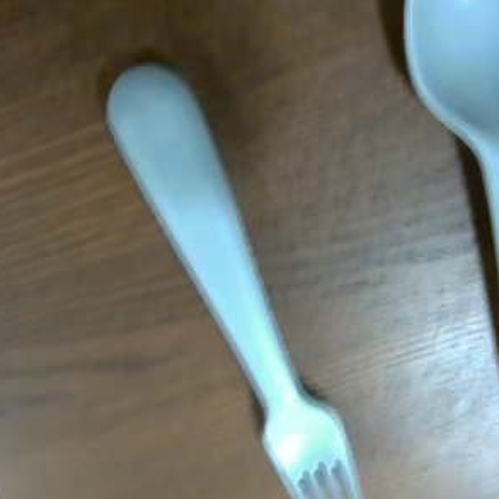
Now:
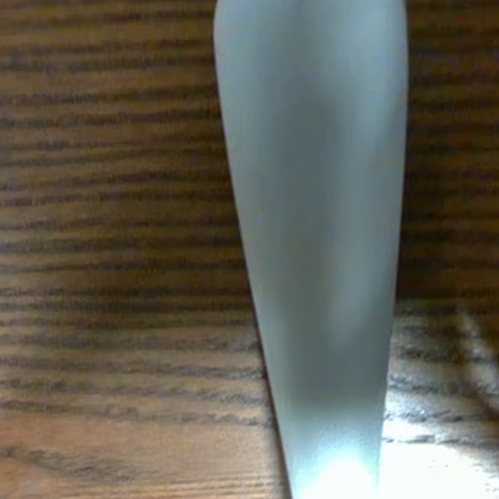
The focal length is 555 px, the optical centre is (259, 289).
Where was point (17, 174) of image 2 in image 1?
[48, 213]
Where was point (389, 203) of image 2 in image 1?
[218, 176]
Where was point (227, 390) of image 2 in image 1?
[185, 296]
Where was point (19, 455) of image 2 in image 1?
[91, 361]
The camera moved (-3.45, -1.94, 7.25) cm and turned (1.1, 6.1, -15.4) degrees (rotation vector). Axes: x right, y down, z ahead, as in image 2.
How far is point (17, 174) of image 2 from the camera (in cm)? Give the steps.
In image 1: (48, 213)
Lens distortion: small
Corrected for the turn = (48, 213) rotated by (-1.1, -6.1, 15.4) degrees = (7, 157)
Disparity in y = 157 - 174 = -17 px
Pixels from centre = 157 - 289 = -132 px
Depth = (focal length · move down - pixels from centre · move ahead) / disparity = (555 · (-1.94) - (-132) · 7.25) / (-17) = (-1076.7 - (-957)) / (-17) = -119.7 / (-17) = 7.0 cm
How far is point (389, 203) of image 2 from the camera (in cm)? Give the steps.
In image 1: (218, 176)
Lens distortion: small
Corrected for the turn = (218, 176) rotated by (-1.1, -6.1, 15.4) degrees = (189, 171)
Disparity in x = 189 - 389 = -200 px
Pixels from centre = 189 - 259 = -70 px
Depth = (focal length · move right - pixels from centre · move ahead) / disparity = (555 · (-3.45) - (-70) · 7.25) / (-200) = (-1914.75 - (-507.5)) / (-200) = -1407.25 / (-200) = 7.0 cm
